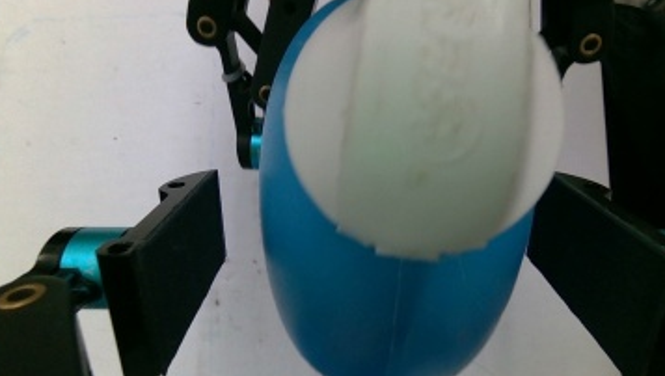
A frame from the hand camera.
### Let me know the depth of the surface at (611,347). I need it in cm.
8

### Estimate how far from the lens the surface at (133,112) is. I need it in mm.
323

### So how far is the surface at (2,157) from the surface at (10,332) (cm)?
35

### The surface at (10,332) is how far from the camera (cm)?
6

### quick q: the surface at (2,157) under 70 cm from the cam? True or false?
true

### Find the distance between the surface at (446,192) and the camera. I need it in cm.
6

